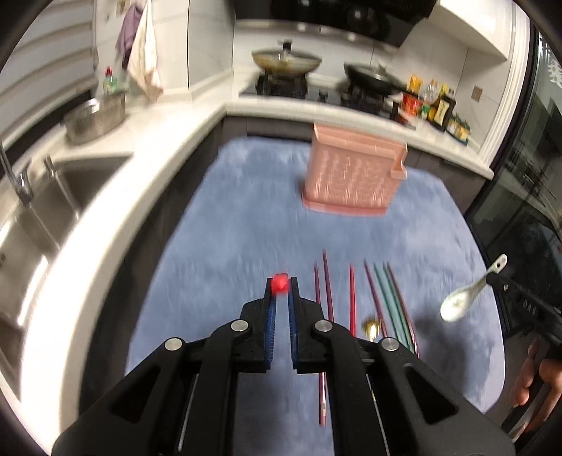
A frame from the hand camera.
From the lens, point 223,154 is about 50.7 centimeters away.
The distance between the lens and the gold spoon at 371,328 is 25.7 centimeters.
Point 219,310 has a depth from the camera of 26.8 centimeters.
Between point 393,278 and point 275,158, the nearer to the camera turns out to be point 393,278.
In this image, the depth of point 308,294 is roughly 29.7 centimeters.
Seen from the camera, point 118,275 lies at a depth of 26.0 centimeters.
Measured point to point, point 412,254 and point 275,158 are 37.9 centimeters apart.
